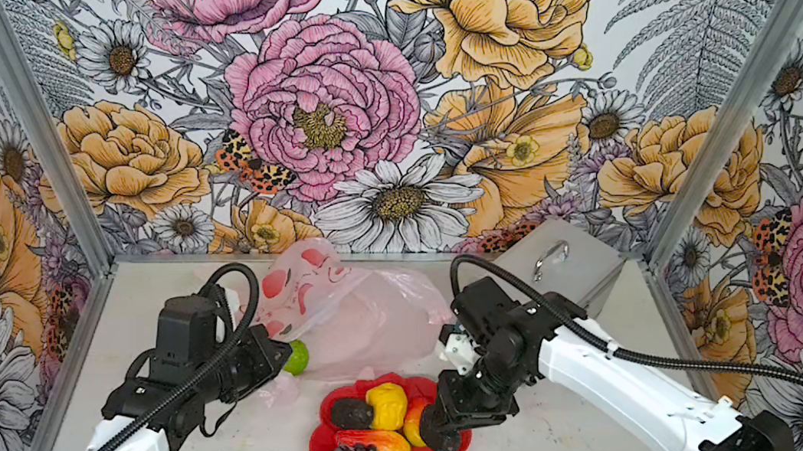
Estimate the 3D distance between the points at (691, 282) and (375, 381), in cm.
70.8
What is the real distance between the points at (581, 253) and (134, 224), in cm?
89.6
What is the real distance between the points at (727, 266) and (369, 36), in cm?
76.1
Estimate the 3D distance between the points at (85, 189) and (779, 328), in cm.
126.7
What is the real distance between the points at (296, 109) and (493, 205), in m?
0.441
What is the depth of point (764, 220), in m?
0.972
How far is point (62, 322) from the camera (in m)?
1.130
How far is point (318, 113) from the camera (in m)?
1.038
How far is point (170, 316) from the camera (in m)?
0.606
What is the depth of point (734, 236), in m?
1.045
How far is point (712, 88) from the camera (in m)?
1.009
